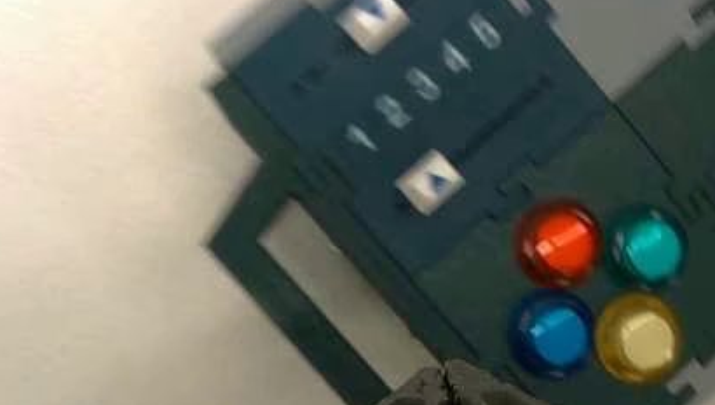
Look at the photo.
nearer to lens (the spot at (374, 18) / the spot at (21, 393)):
spot at (374, 18)
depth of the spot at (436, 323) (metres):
0.271
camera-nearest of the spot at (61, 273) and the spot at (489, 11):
spot at (489, 11)
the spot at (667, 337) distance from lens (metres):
0.269
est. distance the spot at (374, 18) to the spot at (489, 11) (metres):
0.043
